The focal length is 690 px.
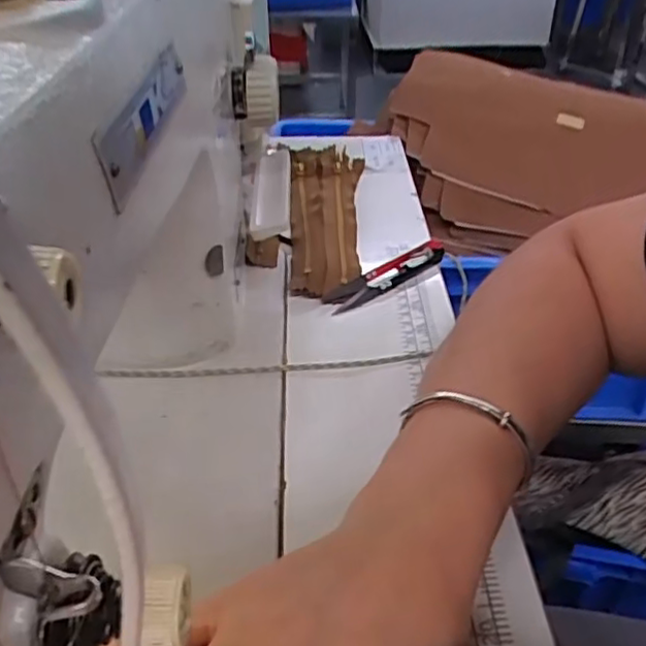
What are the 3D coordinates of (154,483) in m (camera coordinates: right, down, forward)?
(-0.084, 0.080, 0.343)

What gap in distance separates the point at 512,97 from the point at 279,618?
64.3cm

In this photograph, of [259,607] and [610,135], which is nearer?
[259,607]

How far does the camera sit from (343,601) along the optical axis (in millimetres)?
234

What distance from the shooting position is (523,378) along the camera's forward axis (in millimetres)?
312

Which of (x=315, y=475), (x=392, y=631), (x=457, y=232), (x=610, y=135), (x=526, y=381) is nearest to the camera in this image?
(x=392, y=631)

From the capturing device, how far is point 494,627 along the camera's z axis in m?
0.28

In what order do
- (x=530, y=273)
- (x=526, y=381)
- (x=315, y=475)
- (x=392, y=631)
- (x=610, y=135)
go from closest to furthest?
(x=392, y=631), (x=526, y=381), (x=315, y=475), (x=530, y=273), (x=610, y=135)

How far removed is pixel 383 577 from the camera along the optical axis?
9.53 inches

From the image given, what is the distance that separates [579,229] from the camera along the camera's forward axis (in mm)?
381

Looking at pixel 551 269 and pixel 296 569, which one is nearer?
pixel 296 569

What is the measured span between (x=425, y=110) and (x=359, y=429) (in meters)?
0.44

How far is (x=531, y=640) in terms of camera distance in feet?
0.92

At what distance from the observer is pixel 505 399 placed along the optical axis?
1.009ft

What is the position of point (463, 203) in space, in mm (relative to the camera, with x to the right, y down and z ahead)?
(140, -119, 684)

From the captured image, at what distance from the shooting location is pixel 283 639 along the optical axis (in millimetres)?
226

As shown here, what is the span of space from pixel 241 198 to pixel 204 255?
0.13 metres

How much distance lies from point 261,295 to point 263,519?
0.639 ft

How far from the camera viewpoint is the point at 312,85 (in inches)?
97.85

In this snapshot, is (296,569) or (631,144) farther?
(631,144)

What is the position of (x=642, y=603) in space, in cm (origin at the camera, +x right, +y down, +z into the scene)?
(36.9, 32.4, 79.4)

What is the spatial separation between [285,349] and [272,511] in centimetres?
12.4

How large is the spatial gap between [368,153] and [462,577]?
480mm
